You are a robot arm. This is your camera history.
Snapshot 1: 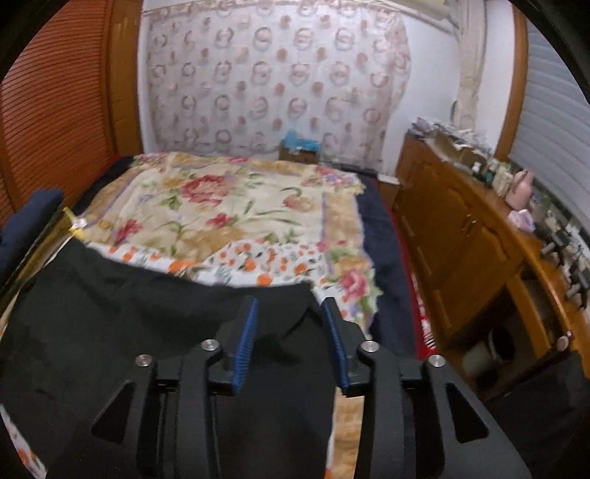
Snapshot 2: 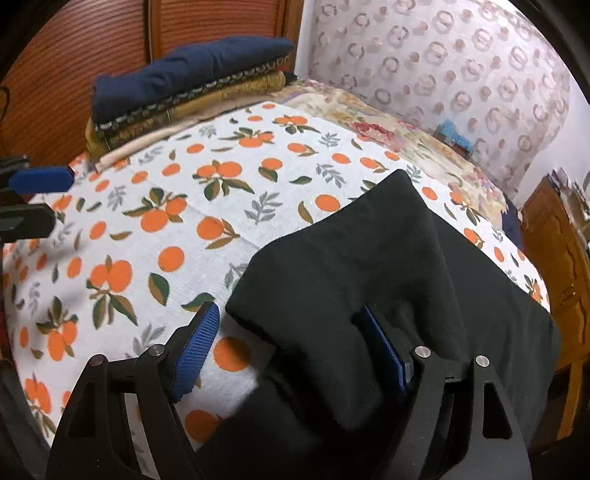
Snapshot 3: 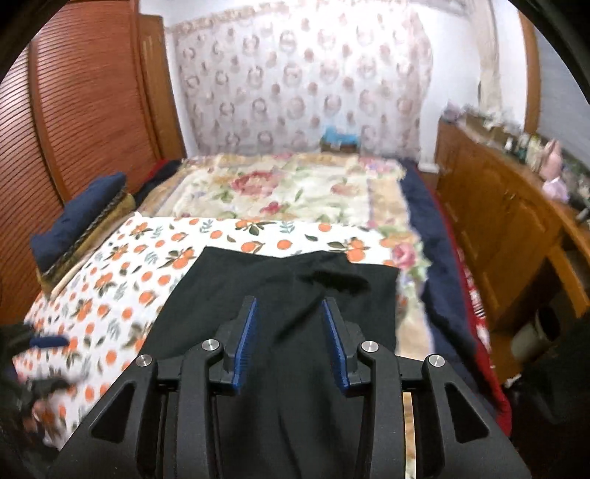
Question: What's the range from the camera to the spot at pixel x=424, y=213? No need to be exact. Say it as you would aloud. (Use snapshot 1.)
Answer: One hundred thirty-seven centimetres

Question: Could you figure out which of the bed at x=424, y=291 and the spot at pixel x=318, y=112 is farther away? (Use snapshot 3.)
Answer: The spot at pixel x=318, y=112

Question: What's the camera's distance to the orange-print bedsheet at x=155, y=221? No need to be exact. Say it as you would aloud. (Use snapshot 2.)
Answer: Sixteen centimetres

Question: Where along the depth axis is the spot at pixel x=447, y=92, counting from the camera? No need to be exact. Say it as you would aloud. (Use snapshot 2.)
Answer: One hundred twelve centimetres

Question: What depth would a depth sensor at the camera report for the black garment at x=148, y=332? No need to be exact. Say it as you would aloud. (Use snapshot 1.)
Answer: Twenty centimetres

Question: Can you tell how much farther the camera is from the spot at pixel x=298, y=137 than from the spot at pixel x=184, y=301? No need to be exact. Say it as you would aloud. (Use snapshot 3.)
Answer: One hundred sixty-five centimetres

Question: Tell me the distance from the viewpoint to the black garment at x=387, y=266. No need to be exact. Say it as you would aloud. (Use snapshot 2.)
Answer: Twelve centimetres

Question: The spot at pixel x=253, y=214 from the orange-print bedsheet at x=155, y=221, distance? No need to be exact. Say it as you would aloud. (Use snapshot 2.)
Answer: Eight centimetres

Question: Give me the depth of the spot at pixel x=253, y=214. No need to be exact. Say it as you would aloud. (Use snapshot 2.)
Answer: Seventeen centimetres

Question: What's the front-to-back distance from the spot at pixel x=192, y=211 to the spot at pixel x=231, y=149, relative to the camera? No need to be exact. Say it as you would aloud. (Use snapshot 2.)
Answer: Five centimetres

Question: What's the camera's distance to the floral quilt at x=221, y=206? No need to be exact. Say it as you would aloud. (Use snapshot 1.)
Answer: Eighty-nine centimetres

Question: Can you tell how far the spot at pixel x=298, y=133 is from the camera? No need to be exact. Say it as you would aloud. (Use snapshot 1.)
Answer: One hundred seventy-five centimetres

